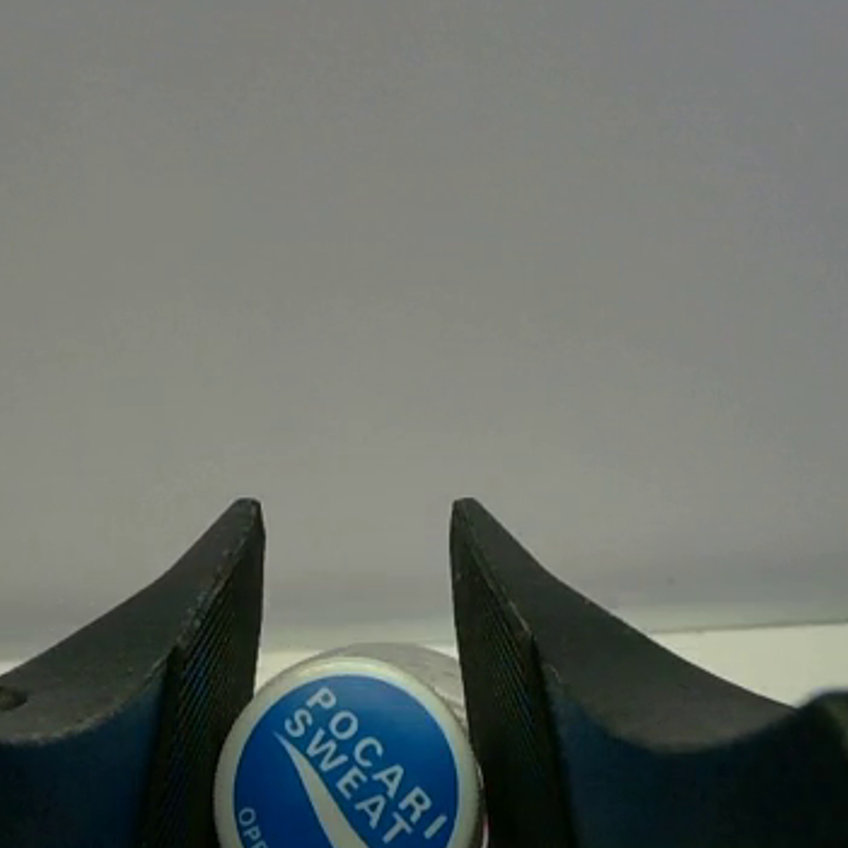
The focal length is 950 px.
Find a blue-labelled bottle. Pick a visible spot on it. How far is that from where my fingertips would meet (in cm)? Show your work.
Where the fingertips would meet: at (358, 506), depth ~ 14.9 cm
Blue-labelled bottle: at (344, 786), depth ~ 10.1 cm
Ahead = object depth - fingertip depth = 10.1 - 14.9 = -4.8 cm
Right of the fingertips ~ -0.1 cm
Down from the fingertips ~ 2.4 cm
Total distance = sqrt(ahead**2 + right**2 + down**2) = sqrt((-4.8)**2 + (-0.1)**2 + 2.4**2) = 5.4 cm
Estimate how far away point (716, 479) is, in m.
0.611
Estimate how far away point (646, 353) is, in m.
0.547
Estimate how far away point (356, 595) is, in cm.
69.7
